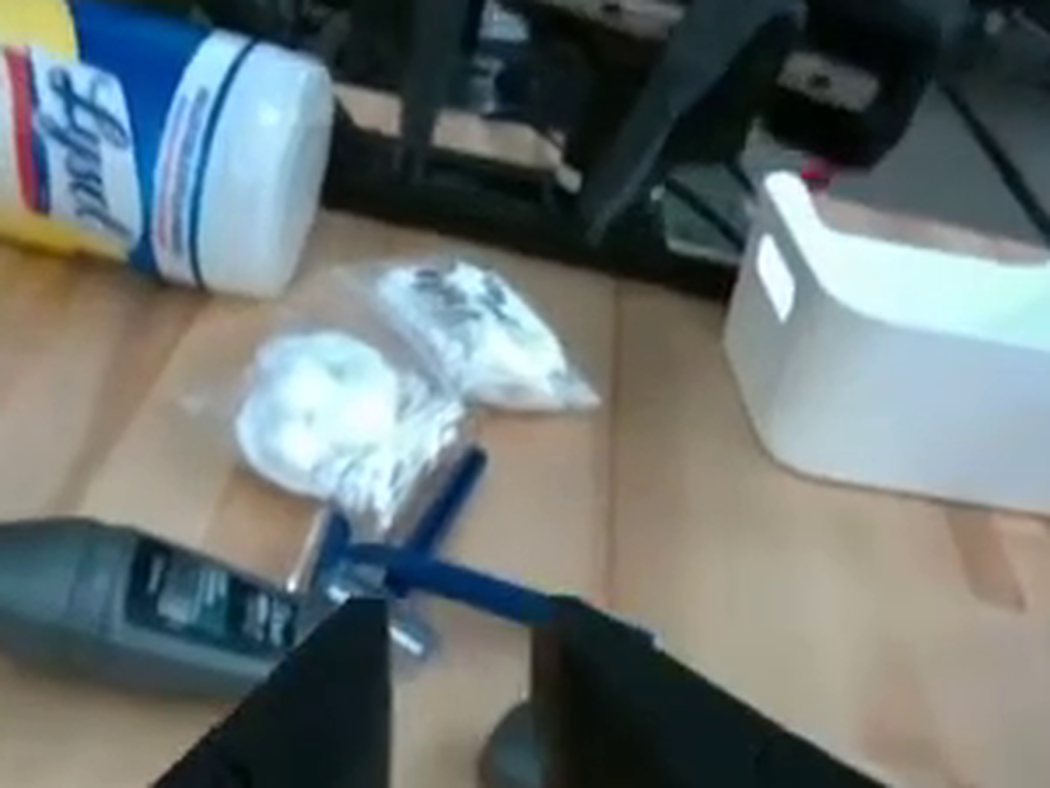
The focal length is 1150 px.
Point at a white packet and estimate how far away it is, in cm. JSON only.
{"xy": [446, 299], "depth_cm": 46.1}
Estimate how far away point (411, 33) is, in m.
0.29
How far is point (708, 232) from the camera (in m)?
0.59
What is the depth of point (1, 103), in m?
0.46
